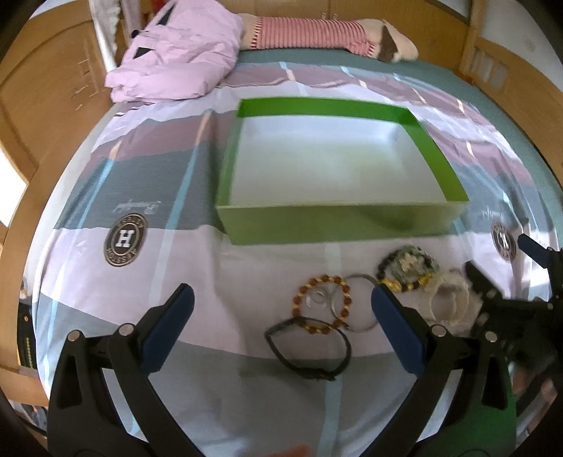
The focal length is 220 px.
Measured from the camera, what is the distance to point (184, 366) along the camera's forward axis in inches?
6.51

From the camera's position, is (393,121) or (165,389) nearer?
(165,389)

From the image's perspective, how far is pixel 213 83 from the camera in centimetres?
44.8

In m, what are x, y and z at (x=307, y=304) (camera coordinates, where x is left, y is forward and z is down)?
(-0.026, 0.203, 0.080)

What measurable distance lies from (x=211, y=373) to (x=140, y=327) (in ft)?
0.467

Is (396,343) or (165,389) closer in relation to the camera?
(396,343)

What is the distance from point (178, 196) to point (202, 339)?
0.628 ft

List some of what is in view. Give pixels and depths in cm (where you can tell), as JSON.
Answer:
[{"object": "red-striped plush toy", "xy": [316, 36]}, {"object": "green box", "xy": [337, 224], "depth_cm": 20.7}, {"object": "crumpled pink quilt", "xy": [176, 56], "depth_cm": 40.7}, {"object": "bed", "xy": [105, 175], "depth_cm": 31.2}, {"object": "thin silver bangle", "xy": [359, 302]}, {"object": "black band", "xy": [309, 348]}]

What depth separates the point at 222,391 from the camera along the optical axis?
153mm

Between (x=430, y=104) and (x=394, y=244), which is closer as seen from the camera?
(x=394, y=244)

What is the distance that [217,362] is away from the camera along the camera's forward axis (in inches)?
6.69

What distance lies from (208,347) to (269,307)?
0.075 metres

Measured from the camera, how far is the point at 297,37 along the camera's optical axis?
0.676m

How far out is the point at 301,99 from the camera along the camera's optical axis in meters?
0.285

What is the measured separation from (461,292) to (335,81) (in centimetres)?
55.3

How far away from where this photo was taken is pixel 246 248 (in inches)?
9.29

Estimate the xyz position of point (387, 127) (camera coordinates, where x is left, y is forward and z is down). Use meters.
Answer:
(-0.186, 0.320, -0.170)

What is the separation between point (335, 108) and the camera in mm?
297
